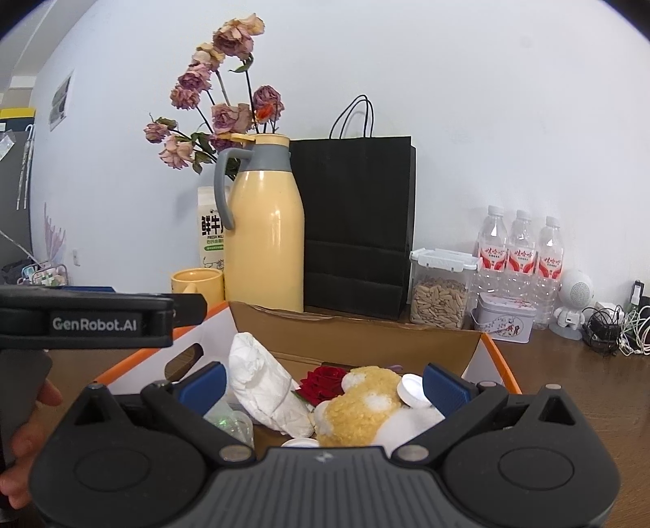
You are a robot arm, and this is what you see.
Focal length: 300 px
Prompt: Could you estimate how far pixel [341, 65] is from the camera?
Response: 546 mm

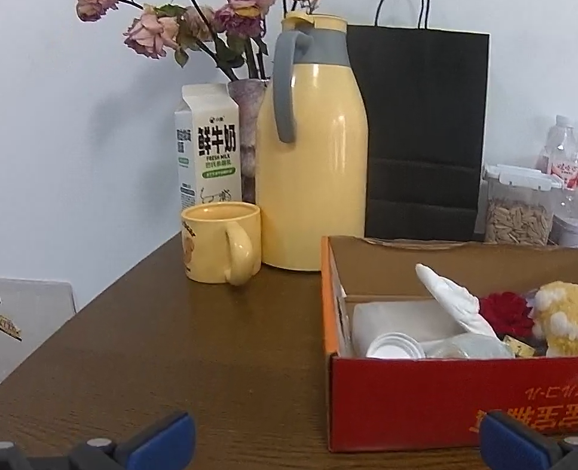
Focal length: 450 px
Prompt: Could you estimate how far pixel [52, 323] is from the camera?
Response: 970 mm

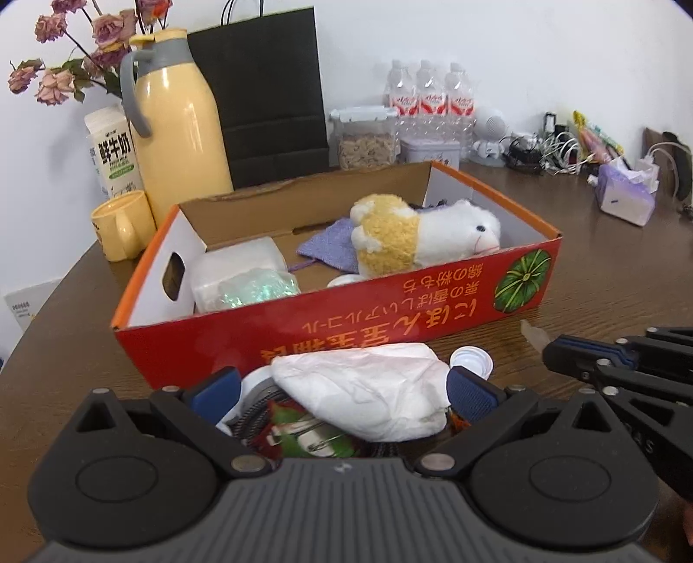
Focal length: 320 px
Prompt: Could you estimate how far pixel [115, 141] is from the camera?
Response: 406 mm

